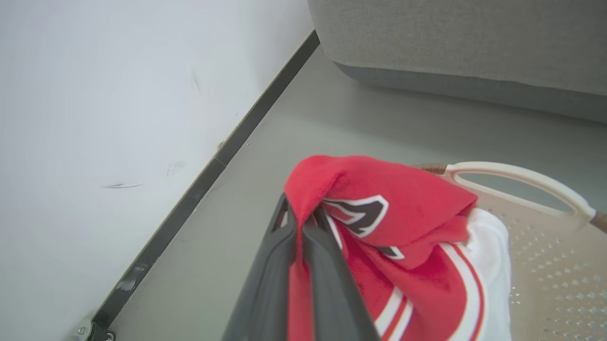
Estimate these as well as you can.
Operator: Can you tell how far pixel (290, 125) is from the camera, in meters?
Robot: 0.619
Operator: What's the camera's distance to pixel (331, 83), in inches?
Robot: 25.2
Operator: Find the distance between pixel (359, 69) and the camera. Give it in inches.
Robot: 17.4
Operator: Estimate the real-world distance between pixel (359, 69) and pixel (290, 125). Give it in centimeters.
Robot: 23.9
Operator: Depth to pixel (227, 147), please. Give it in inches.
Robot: 24.9
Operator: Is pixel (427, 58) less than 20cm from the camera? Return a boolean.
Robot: false
